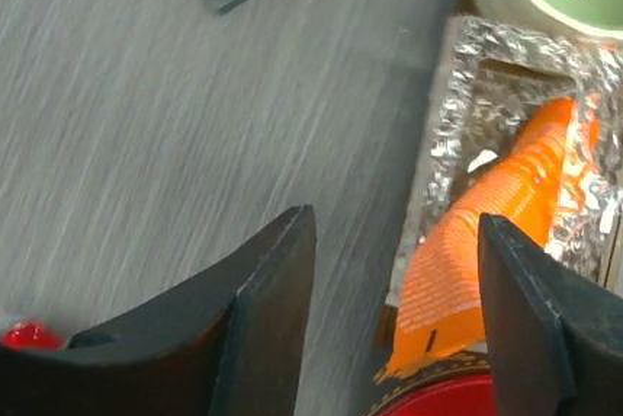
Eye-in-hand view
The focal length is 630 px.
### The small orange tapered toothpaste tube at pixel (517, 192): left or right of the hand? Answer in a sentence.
In this image, the small orange tapered toothpaste tube at pixel (517, 192) sits on the gripper's right.

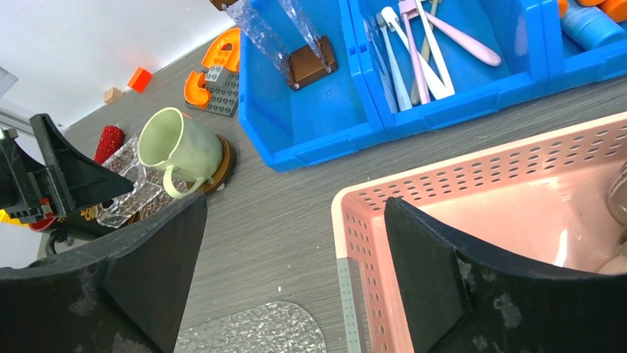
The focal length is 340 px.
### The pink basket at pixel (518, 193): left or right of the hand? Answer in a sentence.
In this image, the pink basket at pixel (518, 193) sits on the gripper's right.

